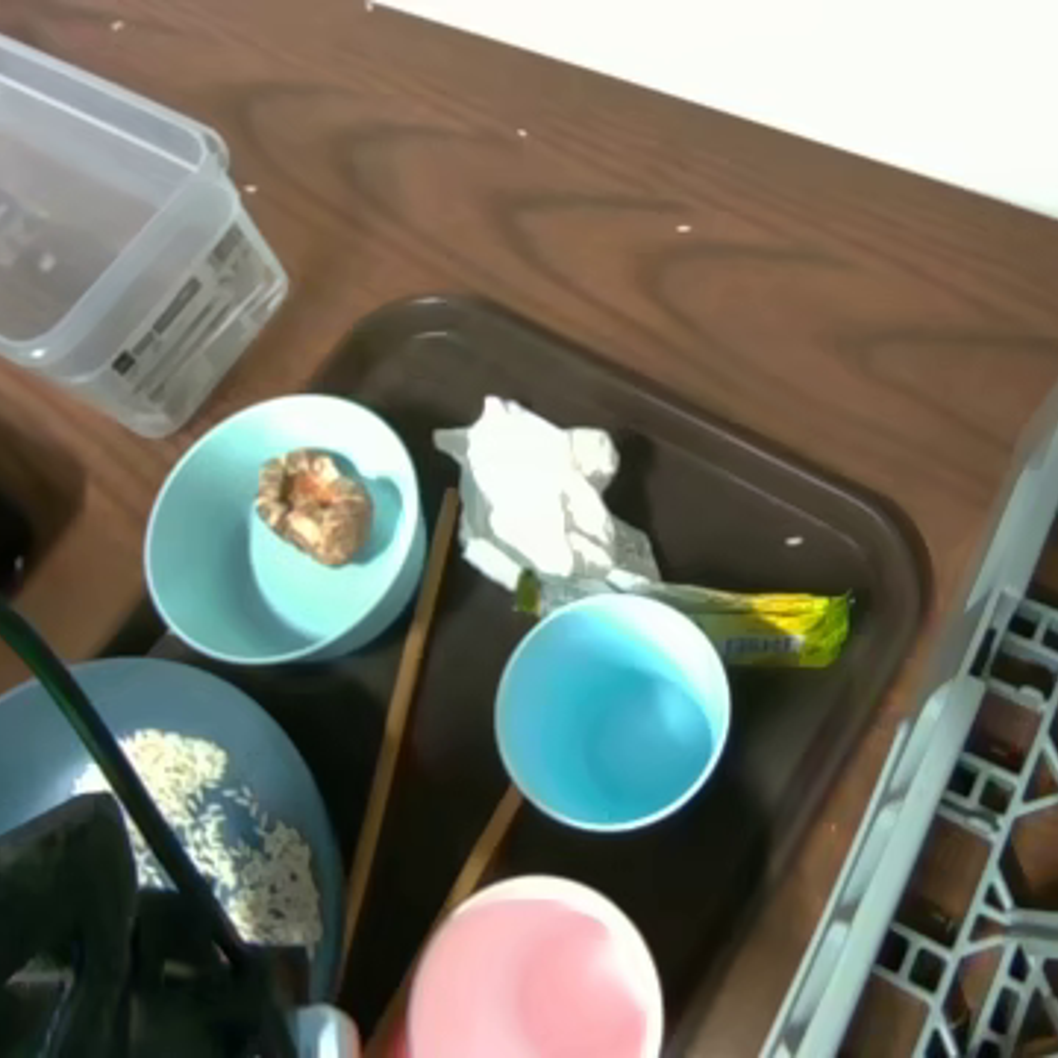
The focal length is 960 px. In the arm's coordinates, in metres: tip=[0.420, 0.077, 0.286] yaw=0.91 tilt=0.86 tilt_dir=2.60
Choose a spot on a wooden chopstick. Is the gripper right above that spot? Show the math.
Wooden chopstick: pixel (448, 504)
Spot straight below the gripper: (732, 932)
Gap right in the picture ≈ -0.122 m
Gap up in the picture ≈ 0.181 m
Picture right, in the arm's axes = (cos(yaw), sin(yaw)) = (cos(0.91), sin(0.91)) = (0.614, 0.790)
Picture up, in the arm's axes = (-sin(yaw), cos(yaw)) = (-0.790, 0.614)
Move = gap right * picture right + gap up * picture up = -0.122 * (0.614, 0.790) + 0.181 * (-0.790, 0.614) = (-0.218, 0.015) m
Goal = tip + move = (0.420, 0.077) + (-0.218, 0.015) = (0.202, 0.092) m
Distance to move = sqrt((-0.218)^2 + 0.015^2) = 0.219 m
Lined up (within 0.02 m)? 0.219 >= 0.02, so no
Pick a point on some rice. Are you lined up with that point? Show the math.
Rice: pixel (260, 871)
Spot straight below the gripper: (732, 932)
Gap right in the picture ≈ -0.189 m
Gap up in the picture ≈ 0.022 m
Picture right, in the arm's axes = (cos(yaw), sin(yaw)) = (cos(0.91), sin(0.91)) = (0.614, 0.790)
Picture up, in the arm's axes = (-sin(yaw), cos(yaw)) = (-0.790, 0.614)
Move = gap right * picture right + gap up * picture up = -0.189 * (0.614, 0.790) + 0.022 * (-0.790, 0.614) = (-0.133, -0.136) m
Goal = tip + move = (0.420, 0.077) + (-0.133, -0.136) = (0.287, -0.059) m
Distance to move = sqrt((-0.133)^2 + (-0.136)^2) = 0.190 m
Lined up (within 0.02 m)? 0.190 >= 0.02, so no
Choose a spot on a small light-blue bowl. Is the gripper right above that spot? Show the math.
Small light-blue bowl: pixel (254, 601)
Spot straight below the gripper: (732, 932)
Gap right in the picture ≈ -0.206 m
Gap up in the picture ≈ 0.135 m
Picture right, in the arm's axes = (cos(yaw), sin(yaw)) = (cos(0.91), sin(0.91)) = (0.614, 0.790)
Picture up, in the arm's axes = (-sin(yaw), cos(yaw)) = (-0.790, 0.614)
Move = gap right * picture right + gap up * picture up = -0.206 * (0.614, 0.790) + 0.135 * (-0.790, 0.614) = (-0.233, -0.080) m
Goal = tip + move = (0.420, 0.077) + (-0.233, -0.080) = (0.187, -0.003) m
Distance to move = sqrt((-0.233)^2 + (-0.080)^2) = 0.246 m
Lined up (within 0.02 m)? 0.246 >= 0.02, so no
